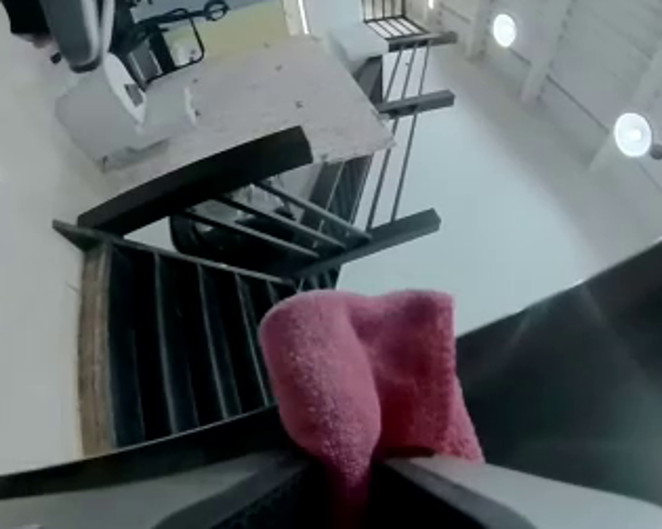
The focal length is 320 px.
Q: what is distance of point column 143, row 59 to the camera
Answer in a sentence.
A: Its depth is about 2.47 metres.
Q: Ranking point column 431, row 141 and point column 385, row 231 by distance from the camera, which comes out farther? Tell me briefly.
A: Point column 431, row 141, by depth.
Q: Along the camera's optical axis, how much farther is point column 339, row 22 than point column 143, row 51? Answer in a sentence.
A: My estimate is 1.85 metres.
